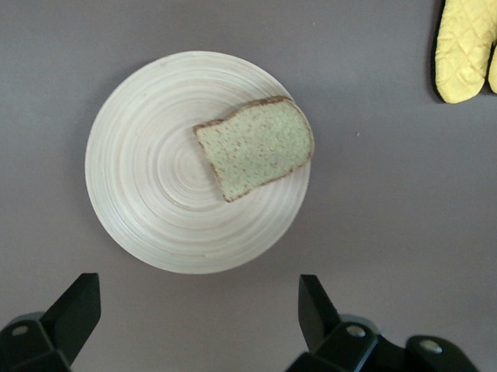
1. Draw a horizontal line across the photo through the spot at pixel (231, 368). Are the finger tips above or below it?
In the photo, the finger tips are above the spot at pixel (231, 368).
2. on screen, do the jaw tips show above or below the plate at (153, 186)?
The jaw tips appear below the plate at (153, 186) in the photo.
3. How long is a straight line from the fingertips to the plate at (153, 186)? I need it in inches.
The fingertips are 12.5 inches from the plate at (153, 186).
